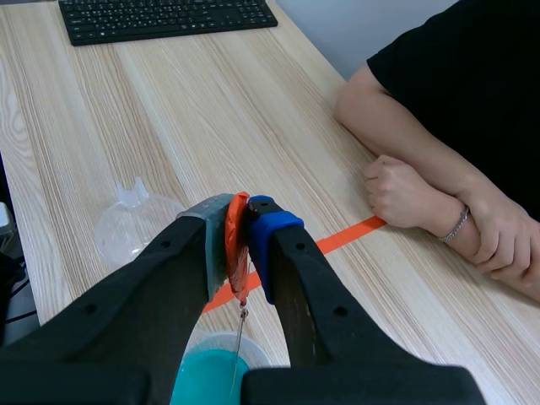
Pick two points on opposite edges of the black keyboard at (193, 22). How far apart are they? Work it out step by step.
Physical span ≈ 40.8 cm
Edges: (65, 22), (277, 22)
Span in pixels = 277 − 65 = 212 px
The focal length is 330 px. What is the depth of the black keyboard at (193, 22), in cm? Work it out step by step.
Depth = focal length × physical span / span in pixels = 330 × 40.8 / 212 = 63.5 cm
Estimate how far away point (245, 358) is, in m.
0.337
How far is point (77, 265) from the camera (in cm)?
38.7
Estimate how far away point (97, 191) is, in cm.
44.1
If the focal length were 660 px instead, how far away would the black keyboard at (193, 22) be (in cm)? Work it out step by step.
Depth = focal length × physical span / span in pixels = 660 × 40.8 / 212 = 127.0 cm
